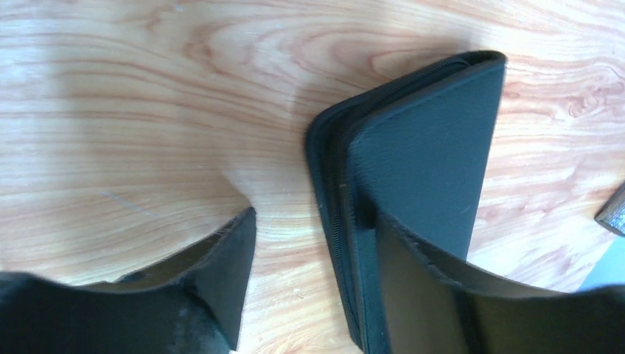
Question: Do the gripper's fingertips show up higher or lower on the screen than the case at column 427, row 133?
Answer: lower

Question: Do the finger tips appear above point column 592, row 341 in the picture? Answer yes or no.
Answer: yes

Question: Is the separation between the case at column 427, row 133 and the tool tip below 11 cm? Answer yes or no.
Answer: yes

